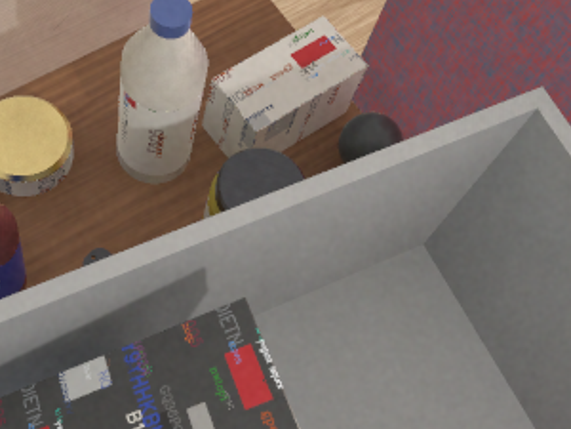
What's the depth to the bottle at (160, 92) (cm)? 66.2 centimeters
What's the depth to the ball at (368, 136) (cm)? 78.4 centimeters
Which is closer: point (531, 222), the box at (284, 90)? Point (531, 222)
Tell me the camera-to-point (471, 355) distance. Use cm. 76.9 centimeters
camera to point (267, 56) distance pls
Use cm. 77.5 centimeters
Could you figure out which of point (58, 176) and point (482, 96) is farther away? Point (482, 96)
